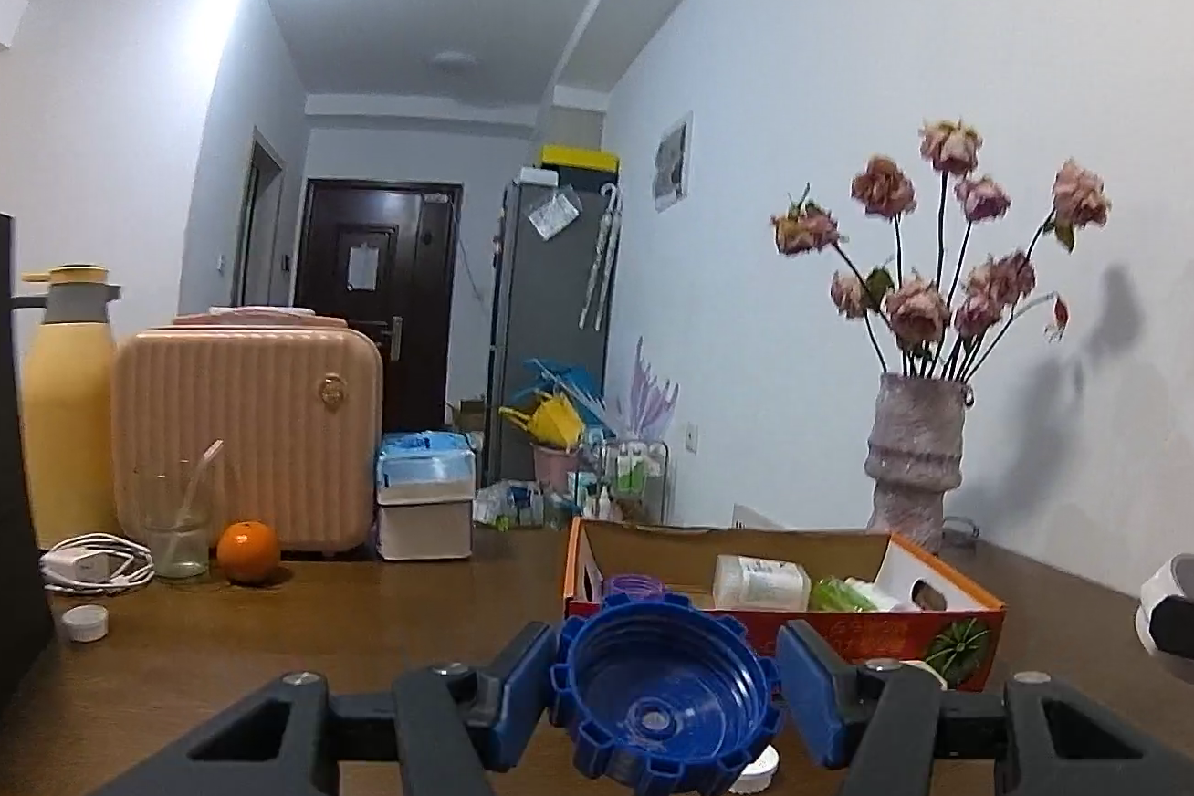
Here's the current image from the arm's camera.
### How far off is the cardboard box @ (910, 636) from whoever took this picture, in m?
Around 0.453 m

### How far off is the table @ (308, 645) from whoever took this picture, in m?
Around 0.450 m

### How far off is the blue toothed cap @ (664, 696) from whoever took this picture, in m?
Around 0.142 m

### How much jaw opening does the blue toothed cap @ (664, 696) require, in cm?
Around 4.5 cm

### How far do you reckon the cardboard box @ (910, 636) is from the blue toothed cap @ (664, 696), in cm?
Around 36.1 cm

